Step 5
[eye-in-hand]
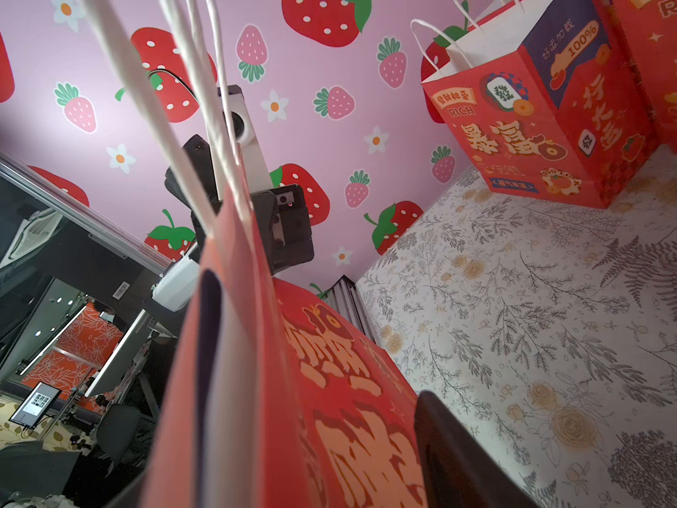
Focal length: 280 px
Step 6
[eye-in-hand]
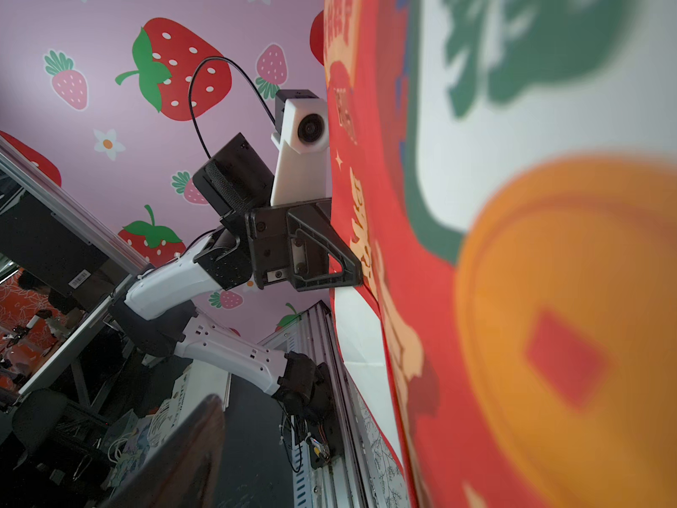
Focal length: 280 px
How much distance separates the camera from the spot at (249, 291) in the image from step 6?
About 32.4 inches.
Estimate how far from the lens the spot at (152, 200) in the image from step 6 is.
25.8 inches or so.
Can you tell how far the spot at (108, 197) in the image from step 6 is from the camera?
Estimated at 24.9 inches.
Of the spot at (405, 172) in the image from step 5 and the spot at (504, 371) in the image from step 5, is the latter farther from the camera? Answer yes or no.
no
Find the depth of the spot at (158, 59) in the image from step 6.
Around 21.3 inches.
